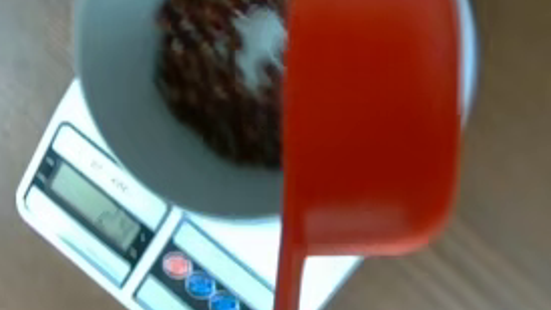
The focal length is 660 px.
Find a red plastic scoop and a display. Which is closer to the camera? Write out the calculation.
Red plastic scoop: at (360, 158), depth ≈ 8.5 cm
Display: at (73, 188), depth ≈ 31.7 cm
Compare the depths: 8.5 < 31.7
Closer: red plastic scoop
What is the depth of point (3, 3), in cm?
33.5
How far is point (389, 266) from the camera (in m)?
0.301
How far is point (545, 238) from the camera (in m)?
0.282
